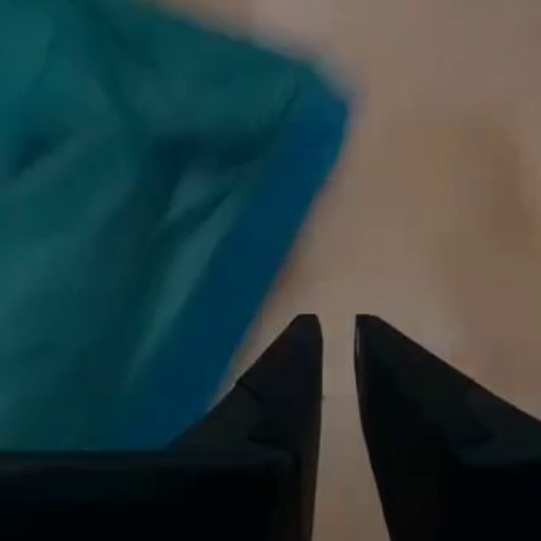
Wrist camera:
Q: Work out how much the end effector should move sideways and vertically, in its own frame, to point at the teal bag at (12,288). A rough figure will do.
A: Go 11 centimetres to the left and 3 centimetres down.
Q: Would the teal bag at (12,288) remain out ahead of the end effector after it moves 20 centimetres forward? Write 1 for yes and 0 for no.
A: 0
